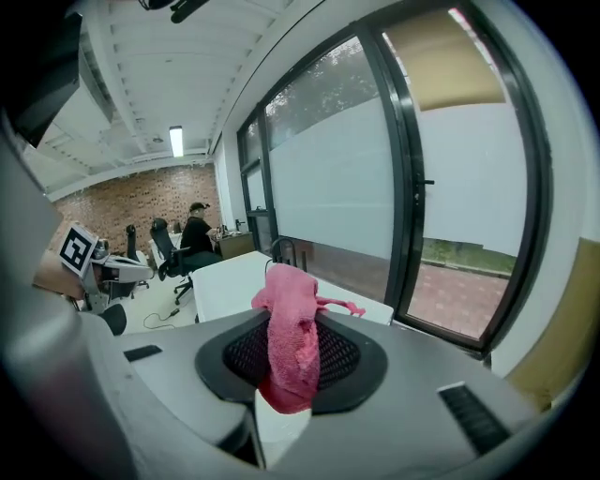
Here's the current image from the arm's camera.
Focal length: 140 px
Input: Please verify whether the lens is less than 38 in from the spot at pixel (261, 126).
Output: no
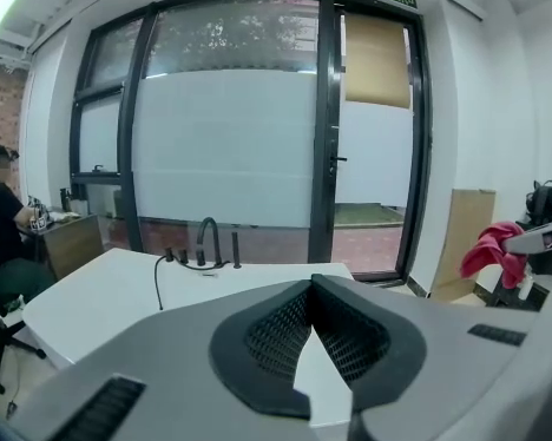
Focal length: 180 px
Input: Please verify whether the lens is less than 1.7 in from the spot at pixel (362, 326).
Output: no
